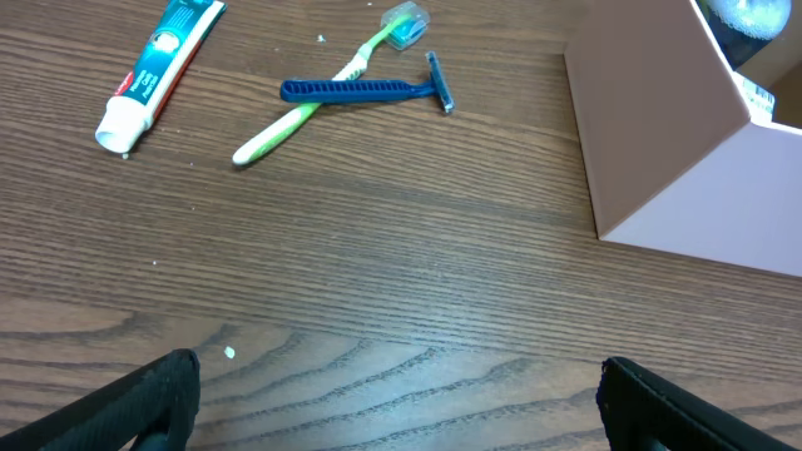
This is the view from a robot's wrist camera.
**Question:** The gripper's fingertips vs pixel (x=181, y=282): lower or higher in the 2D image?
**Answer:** lower

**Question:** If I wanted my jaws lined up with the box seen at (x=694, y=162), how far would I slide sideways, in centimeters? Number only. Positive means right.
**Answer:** 13.4

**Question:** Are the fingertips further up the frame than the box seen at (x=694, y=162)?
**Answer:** no

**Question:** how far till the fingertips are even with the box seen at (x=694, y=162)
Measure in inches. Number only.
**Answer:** 4.3

